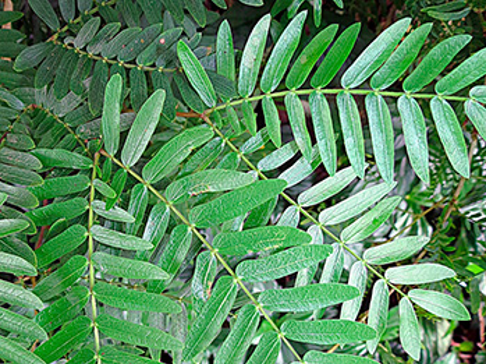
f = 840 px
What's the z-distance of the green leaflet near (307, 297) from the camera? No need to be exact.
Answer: 37 cm
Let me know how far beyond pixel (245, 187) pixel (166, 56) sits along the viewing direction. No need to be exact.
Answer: 10 cm
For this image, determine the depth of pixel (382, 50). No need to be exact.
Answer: 40 cm
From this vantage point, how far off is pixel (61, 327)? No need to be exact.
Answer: 40 cm
